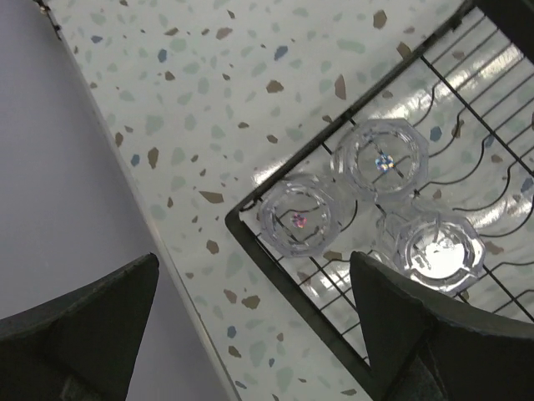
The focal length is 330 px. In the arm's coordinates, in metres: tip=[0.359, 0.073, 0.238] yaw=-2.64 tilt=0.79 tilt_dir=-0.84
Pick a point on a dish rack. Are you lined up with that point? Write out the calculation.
Dish rack: pixel (462, 88)
Spot straight below the gripper: (294, 222)
Offset right in the picture ≈ 0.159 m
Offset up in the picture ≈ 0.130 m
Picture right, in the arm's axes = (cos(yaw), sin(yaw)) = (cos(-2.64), sin(-2.64)) = (-0.877, -0.481)
Picture up, in the arm's axes = (-sin(yaw), cos(yaw)) = (0.481, -0.877)
Move = offset right × picture right + offset up × picture up = 0.159 × (-0.877, -0.481) + 0.130 × (0.481, -0.877) = (-0.077, -0.190) m
Target = tip + move = (0.359, 0.073) + (-0.077, -0.190) = (0.282, -0.117) m
Length of the move = √((-0.077)² + (-0.190)²) = 0.205 m
Lined up (within 0.02 m)? 0.205 ≥ 0.02, so no
